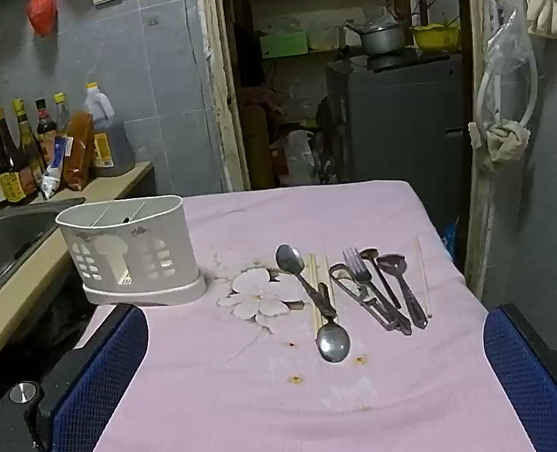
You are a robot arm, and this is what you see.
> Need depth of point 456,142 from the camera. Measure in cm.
138.4 centimeters.
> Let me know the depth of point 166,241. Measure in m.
0.468 meters.
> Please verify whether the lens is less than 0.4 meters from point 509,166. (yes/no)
No.
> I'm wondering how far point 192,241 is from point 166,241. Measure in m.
0.153 meters.
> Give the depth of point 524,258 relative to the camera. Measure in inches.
41.1 inches.
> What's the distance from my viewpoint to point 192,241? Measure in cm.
62.1 centimeters.
